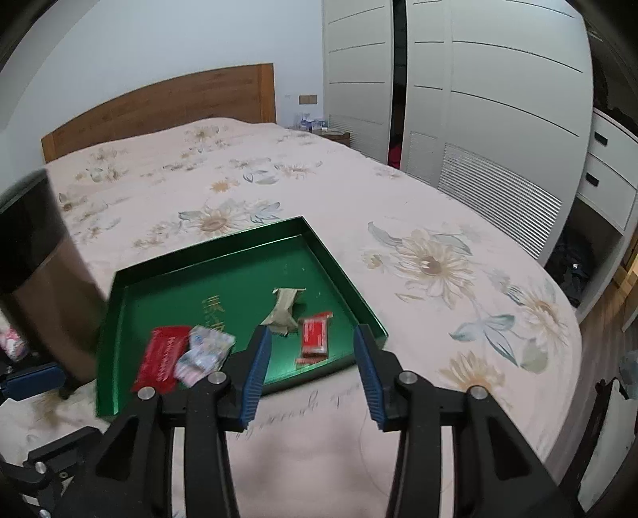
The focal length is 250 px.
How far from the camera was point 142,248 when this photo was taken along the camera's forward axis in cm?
36.2

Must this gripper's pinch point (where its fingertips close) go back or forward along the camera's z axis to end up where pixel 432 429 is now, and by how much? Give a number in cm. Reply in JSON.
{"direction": "back", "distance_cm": 7.9}

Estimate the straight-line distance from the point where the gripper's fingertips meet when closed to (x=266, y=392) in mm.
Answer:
99

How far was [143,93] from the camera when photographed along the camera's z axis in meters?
1.017

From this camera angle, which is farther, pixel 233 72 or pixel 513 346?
pixel 233 72

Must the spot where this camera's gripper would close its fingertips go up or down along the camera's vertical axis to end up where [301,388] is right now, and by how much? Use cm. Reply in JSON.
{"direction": "down", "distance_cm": 6.9}

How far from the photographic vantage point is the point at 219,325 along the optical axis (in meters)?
0.250

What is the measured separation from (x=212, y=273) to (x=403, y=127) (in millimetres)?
1483

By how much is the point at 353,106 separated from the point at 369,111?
0.177 metres

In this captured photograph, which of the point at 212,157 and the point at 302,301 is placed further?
the point at 212,157

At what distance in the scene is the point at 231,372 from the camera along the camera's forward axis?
0.081m

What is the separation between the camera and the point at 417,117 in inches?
44.01

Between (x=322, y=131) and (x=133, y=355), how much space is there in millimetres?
1860

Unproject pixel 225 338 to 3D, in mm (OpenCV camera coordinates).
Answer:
(-87, 72, 229)

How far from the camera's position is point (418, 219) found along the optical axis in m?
0.408

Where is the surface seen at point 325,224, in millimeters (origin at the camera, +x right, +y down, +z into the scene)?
(22, -68, 395)

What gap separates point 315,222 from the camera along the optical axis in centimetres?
40.2

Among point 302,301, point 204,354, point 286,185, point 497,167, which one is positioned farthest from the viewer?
point 497,167

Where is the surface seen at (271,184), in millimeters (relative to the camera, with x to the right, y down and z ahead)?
(-94, -189, 537)

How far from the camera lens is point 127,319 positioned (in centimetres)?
25.0

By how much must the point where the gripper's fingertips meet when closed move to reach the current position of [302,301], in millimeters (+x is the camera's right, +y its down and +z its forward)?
(-12, 2, 147)

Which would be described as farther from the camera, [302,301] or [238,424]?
[302,301]

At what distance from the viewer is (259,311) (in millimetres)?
264

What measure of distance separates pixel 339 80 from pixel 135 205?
1.734m

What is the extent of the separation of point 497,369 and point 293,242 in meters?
0.315

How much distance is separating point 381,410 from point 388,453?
13.5 centimetres

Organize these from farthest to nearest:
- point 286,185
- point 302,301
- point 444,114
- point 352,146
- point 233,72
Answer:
1. point 352,146
2. point 233,72
3. point 444,114
4. point 286,185
5. point 302,301
